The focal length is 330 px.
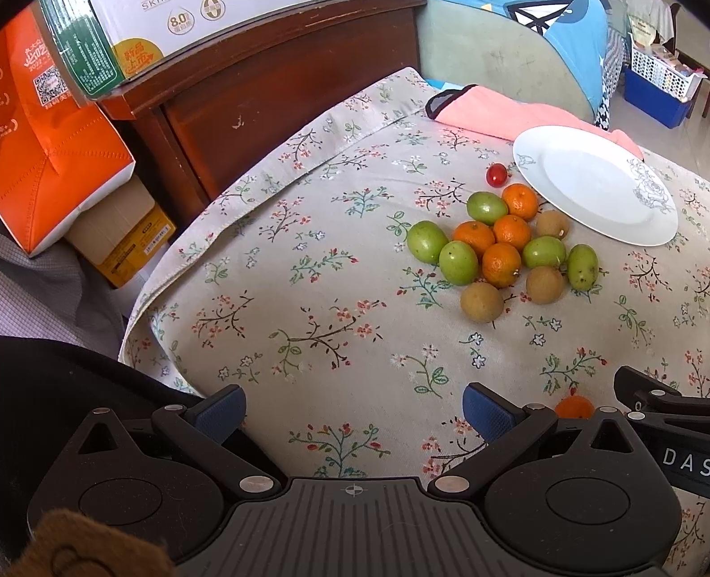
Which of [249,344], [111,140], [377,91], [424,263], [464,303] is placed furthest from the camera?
[377,91]

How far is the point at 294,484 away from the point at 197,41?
0.394 metres

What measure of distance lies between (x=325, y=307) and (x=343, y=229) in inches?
3.14

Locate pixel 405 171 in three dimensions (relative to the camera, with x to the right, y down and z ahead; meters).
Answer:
(0.050, -0.118, 0.322)

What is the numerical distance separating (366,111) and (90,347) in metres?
0.456

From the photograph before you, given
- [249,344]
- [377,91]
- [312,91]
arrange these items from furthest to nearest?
[377,91]
[312,91]
[249,344]

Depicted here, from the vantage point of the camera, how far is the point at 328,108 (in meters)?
0.387

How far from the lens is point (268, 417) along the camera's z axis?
19.4 cm

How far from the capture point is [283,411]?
0.196m

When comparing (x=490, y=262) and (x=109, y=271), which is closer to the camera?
(x=490, y=262)

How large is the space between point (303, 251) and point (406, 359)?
129 millimetres

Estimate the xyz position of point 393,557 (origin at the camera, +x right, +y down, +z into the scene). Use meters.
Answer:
(0.006, 0.042, 0.040)

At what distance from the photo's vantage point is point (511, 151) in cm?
33.0

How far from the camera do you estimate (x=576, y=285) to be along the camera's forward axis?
204 mm

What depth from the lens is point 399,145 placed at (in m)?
0.359

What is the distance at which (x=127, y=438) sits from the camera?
0.065 meters

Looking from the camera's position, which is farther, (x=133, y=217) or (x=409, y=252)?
(x=133, y=217)

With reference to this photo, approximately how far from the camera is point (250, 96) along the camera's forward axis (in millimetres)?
299

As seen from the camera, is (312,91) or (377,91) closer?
(312,91)

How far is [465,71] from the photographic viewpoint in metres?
0.463

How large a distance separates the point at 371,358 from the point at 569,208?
0.217 meters

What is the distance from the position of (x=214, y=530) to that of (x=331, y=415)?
6.00 inches

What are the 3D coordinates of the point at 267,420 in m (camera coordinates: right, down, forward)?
(-0.055, 0.082, 0.193)
